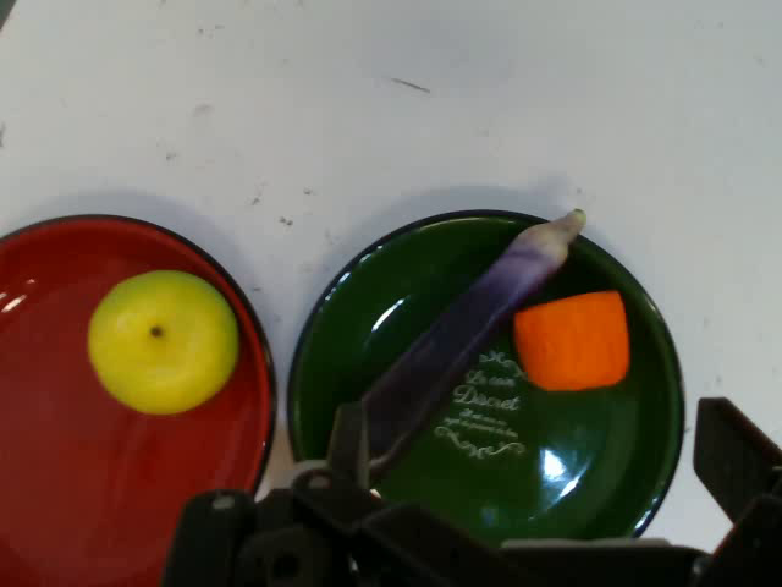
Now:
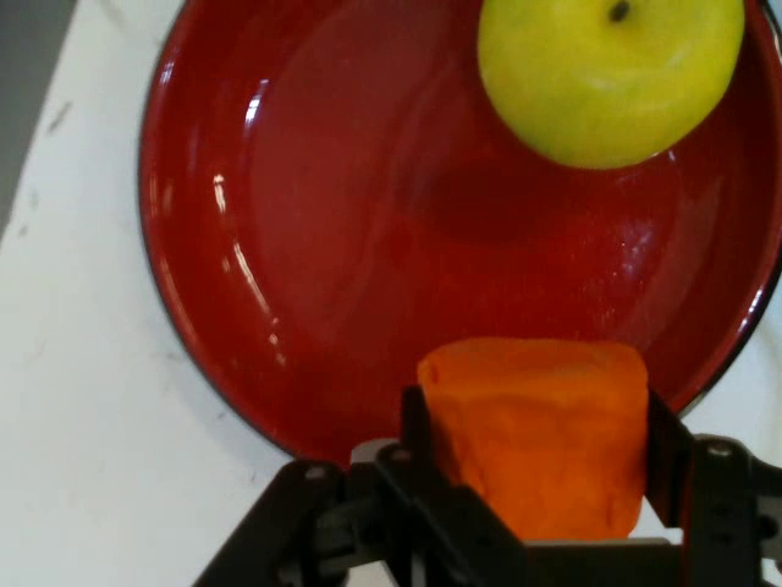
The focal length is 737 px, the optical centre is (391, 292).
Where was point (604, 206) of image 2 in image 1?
[180, 437]
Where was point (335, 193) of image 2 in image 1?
[8, 426]
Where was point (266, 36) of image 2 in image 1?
out of view
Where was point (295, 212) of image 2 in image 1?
out of view
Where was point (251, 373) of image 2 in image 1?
out of view
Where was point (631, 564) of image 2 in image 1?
on the gripper
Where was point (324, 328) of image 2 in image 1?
out of view
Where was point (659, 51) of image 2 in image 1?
[173, 354]
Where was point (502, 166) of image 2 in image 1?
[120, 410]
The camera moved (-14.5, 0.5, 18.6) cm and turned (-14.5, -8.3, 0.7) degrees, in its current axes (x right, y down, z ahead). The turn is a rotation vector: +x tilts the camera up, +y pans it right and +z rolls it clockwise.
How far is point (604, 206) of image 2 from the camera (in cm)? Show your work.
Match in image 1: (180, 437)
Lens distortion: small
Without the rotation = (180, 437) rotated by (14.5, 8.3, -0.7) degrees = (295, 249)
Shift in x = 295 - 604 = -309 px
Pixels from centre = 295 - 391 = -96 px
Depth = (focal length · move right - pixels from centre · move ahead) / shift = (737 · (-14.5) - (-96) · 18.6) / (-309) = (-10686.5 - (-1785.6)) / (-309) = -8900.9 / (-309) = 28.8 cm
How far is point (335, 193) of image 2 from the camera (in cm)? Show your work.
Match in image 1: (8, 426)
Lens distortion: small
Without the rotation = (8, 426) rotated by (14.5, 8.3, -0.7) degrees = (140, 239)
Shift in x = 140 - 335 = -195 px
Pixels from centre = 140 - 391 = -251 px
Depth = (focal length · move right - pixels from centre · move ahead) / shift = (737 · (-14.5) - (-251) · 18.6) / (-195) = (-10686.5 - (-4668.6)) / (-195) = -6017.9 / (-195) = 30.9 cm
